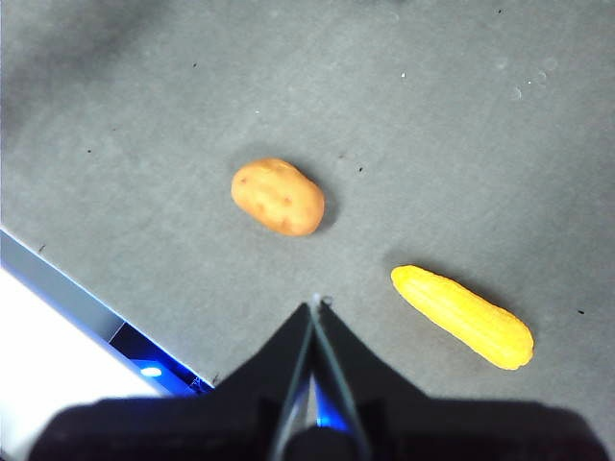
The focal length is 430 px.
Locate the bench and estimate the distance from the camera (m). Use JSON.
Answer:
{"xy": [432, 115], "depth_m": 0.453}

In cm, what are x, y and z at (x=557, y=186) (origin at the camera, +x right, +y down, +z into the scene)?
(24.2, -4.2, 43.4)

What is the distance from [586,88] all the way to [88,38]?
1.769 ft

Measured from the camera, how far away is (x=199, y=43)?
0.477m

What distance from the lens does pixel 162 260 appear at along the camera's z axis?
1.406 feet

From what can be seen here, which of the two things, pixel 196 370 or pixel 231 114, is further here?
pixel 231 114

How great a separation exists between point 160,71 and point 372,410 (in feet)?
1.586

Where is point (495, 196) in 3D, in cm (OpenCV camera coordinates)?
(18.0, -3.2, 43.3)

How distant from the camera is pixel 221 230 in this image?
1.423ft

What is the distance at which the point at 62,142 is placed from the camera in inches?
17.97

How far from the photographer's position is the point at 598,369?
1.304 ft

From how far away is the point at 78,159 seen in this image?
0.452 metres

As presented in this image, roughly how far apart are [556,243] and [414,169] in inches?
6.05

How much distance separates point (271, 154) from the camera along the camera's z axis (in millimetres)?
449

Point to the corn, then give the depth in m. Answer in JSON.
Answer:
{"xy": [462, 318], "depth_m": 0.371}

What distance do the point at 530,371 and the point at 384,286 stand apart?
0.151 m

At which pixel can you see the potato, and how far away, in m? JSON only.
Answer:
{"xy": [279, 198], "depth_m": 0.383}

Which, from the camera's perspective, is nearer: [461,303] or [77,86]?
[461,303]

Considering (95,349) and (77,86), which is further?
(77,86)

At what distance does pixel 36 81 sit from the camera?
0.472m
